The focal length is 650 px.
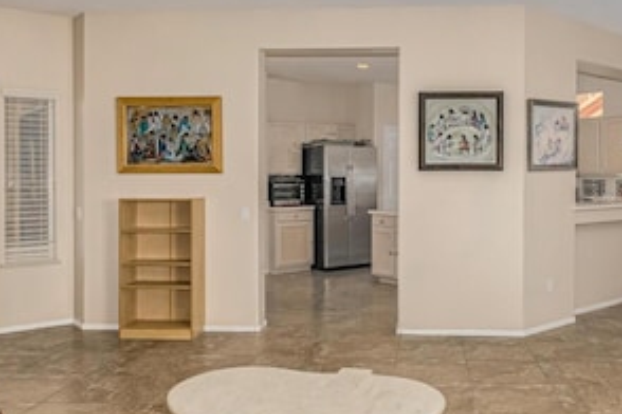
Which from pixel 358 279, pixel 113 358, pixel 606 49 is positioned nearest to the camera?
pixel 113 358

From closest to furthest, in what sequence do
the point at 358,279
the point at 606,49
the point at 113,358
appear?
the point at 113,358, the point at 606,49, the point at 358,279

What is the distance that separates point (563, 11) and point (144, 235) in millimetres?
3971

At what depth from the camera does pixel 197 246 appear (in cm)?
539

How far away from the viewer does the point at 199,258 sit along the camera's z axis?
5424 millimetres

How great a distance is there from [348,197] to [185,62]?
12.8 feet

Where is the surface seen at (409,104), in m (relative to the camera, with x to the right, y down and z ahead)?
(0.81, -0.83, 5.17)

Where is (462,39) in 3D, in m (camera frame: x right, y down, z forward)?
(1.23, -1.36, 5.08)

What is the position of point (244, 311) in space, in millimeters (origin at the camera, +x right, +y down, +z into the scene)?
(-524, 862, 5539)

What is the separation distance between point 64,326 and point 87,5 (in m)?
2.69

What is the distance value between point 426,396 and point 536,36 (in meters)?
3.61

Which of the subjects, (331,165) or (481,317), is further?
(331,165)

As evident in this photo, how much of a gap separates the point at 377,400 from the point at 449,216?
2898 mm

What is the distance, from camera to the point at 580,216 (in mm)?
5750

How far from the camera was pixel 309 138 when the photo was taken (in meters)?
9.31

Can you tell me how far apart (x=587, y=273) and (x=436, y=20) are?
2.91 meters

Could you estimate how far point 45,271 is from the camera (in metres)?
5.85

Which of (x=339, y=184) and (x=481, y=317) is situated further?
(x=339, y=184)

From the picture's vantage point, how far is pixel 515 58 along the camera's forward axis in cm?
500

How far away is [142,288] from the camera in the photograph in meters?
5.50

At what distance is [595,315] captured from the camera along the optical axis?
231 inches

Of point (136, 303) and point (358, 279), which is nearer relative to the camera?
point (136, 303)

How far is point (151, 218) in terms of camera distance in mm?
5632
